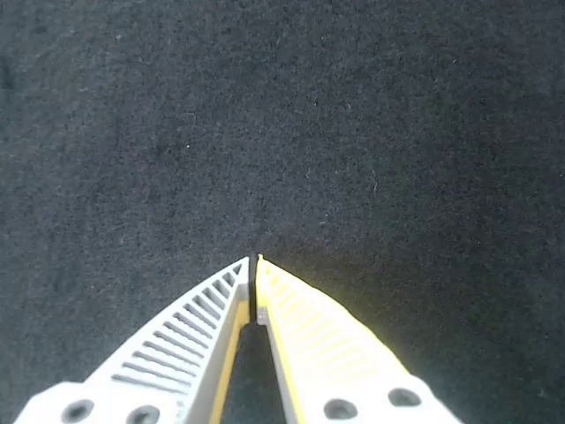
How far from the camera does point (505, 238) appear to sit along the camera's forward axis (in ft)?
0.48

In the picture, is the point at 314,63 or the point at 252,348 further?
the point at 314,63

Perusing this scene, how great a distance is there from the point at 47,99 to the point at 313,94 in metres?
0.10

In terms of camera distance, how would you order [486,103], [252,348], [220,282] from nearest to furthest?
[220,282] → [252,348] → [486,103]

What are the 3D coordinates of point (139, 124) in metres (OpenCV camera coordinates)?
(-0.049, -0.030, 0.150)

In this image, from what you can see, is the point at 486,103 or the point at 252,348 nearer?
the point at 252,348

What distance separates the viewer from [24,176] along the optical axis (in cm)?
14.6

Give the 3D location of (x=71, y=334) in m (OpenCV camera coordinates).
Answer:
(-0.068, 0.043, 0.138)

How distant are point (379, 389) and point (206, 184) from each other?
0.311ft

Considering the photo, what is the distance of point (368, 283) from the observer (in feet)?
0.47

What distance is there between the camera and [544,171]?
15.2 centimetres

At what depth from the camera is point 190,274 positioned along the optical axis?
0.14 meters

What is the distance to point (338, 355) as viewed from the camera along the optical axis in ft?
0.28

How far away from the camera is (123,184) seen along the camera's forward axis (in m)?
0.15

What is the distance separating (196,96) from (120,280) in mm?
73

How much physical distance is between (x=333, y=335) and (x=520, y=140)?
115mm

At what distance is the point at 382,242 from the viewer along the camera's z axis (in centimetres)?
14.6

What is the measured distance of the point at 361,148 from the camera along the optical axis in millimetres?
151

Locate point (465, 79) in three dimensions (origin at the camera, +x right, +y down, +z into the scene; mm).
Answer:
(75, -50, 157)

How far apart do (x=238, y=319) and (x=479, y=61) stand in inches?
5.31

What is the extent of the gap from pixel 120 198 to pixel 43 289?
0.132 ft

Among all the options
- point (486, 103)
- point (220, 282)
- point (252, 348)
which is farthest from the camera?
point (486, 103)
